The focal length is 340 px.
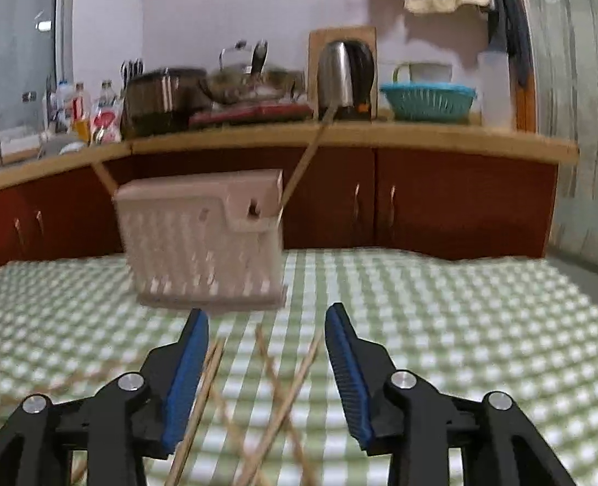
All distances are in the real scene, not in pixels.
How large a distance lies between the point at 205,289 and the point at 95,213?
0.67m

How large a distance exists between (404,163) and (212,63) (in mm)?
1103

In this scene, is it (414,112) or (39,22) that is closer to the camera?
(414,112)

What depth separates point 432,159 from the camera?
1.904 feet

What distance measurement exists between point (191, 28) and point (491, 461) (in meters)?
1.69

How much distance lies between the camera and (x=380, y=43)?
1.01 m

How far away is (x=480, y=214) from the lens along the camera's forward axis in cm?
57.7

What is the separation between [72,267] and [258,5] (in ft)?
4.01

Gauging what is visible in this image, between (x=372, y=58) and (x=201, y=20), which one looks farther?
(x=201, y=20)

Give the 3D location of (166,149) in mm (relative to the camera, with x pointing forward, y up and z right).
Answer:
(834, 254, -354)

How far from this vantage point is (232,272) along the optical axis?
0.35m

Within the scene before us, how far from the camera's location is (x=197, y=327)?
0.11m

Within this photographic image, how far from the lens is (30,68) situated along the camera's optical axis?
102.9 cm

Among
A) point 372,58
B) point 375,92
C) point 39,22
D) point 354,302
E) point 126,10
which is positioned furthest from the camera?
point 126,10

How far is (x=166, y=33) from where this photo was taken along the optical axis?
4.392 ft

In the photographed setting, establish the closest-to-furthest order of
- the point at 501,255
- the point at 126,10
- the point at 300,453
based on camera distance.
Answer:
the point at 300,453
the point at 501,255
the point at 126,10

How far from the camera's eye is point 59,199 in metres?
0.70

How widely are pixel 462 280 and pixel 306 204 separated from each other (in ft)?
1.30

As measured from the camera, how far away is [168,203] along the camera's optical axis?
1.055 feet

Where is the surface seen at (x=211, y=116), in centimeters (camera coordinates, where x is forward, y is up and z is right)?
(88.3, 36.0, -24.4)

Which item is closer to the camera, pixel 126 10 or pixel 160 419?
pixel 160 419

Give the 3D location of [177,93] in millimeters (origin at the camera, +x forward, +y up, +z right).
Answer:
(982, 496, -393)

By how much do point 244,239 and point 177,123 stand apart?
84.7 centimetres
